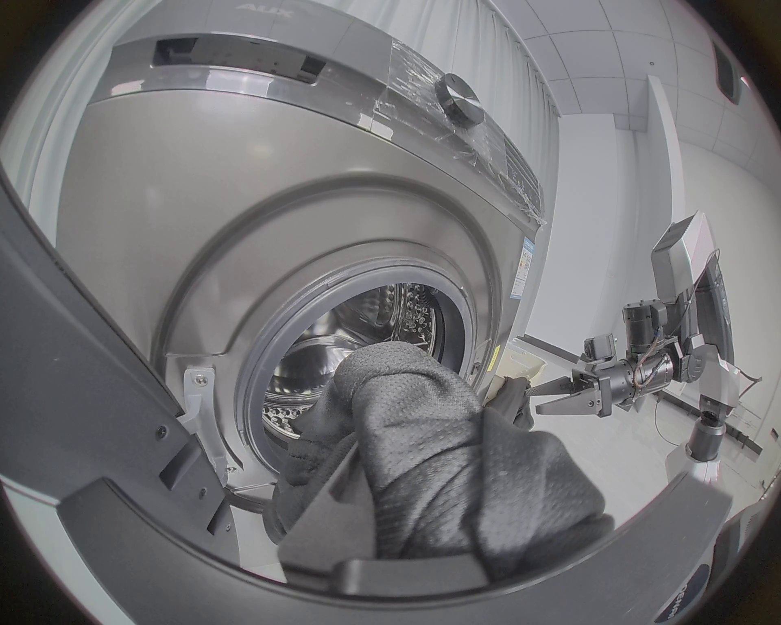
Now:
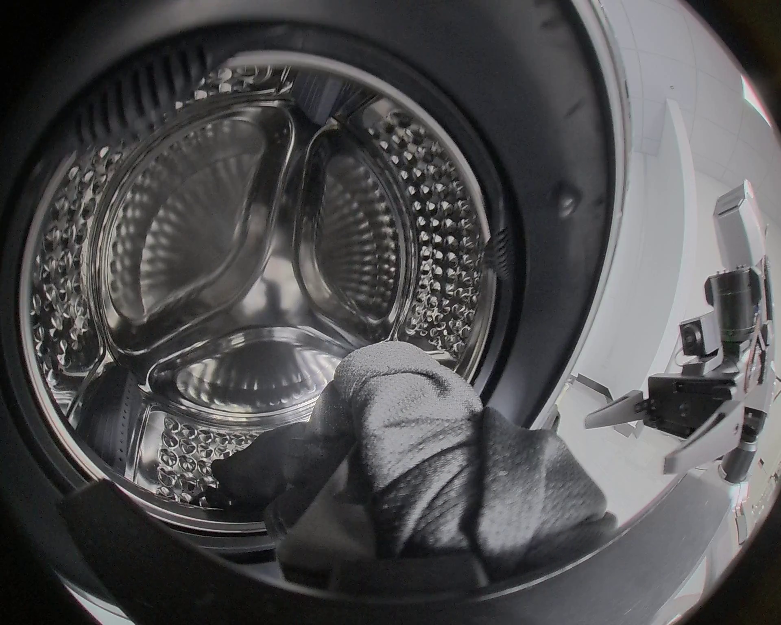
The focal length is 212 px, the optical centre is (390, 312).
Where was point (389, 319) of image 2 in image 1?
[391, 323]
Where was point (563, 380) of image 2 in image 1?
[467, 356]
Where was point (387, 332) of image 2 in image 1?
[389, 332]
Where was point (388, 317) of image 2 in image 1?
[389, 322]
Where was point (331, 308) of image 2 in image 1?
[351, 320]
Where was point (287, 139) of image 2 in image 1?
hidden
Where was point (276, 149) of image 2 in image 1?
hidden
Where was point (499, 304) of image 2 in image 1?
[436, 318]
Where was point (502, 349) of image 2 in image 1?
[441, 341]
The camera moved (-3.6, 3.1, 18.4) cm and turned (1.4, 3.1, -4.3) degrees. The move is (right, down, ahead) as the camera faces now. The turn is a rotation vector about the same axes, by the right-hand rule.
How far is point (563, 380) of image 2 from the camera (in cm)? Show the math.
Same point in image 1: (467, 356)
Lens distortion: too large to triangulate
Estimated depth ≈ 13.0 cm
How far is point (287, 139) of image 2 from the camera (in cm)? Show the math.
Same point in image 1: hidden, so can't triangulate
Estimated depth ≈ 20.6 cm
